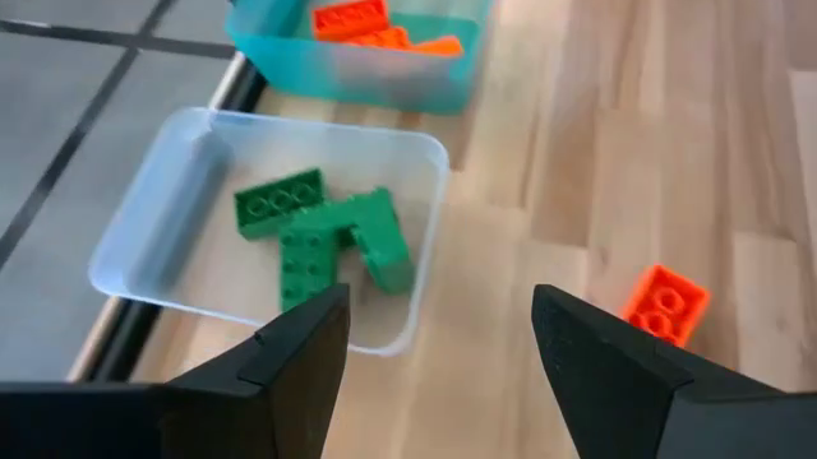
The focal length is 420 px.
**Question:** From the camera's view, to which side is the gripper displaced from the red block at (665, 307), left or right?
**Answer:** left

**Question:** Splitting the picture with one vertical line so the red block at (665, 307) and the green block at (268, 203) land on different sides, which side gets the green block at (268, 203): left or right?
**Answer:** left

**Question:** Is 'go left' good advice for getting the gripper to the green block at (268, 203), judging by the camera view?
**Answer:** yes

